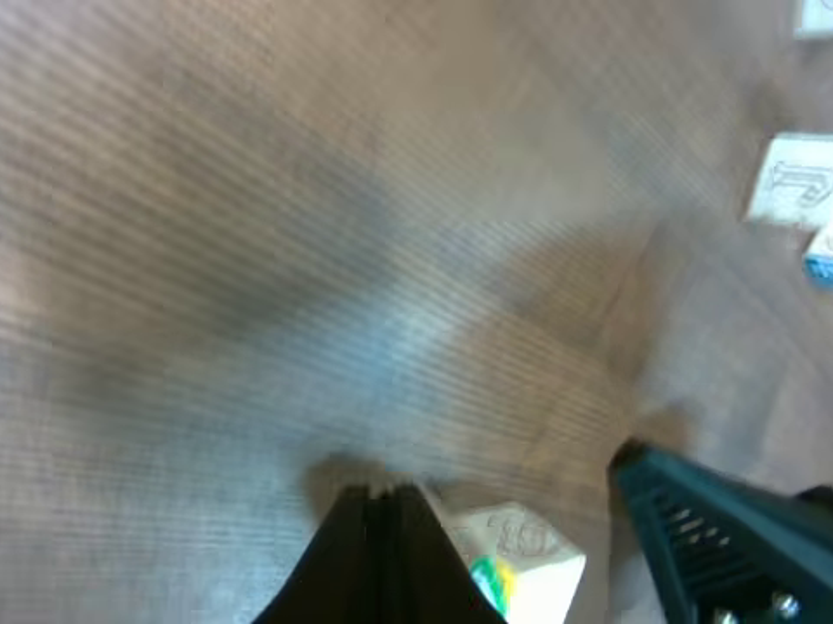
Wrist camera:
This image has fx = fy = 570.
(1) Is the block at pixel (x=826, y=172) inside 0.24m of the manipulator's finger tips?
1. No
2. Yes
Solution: 2
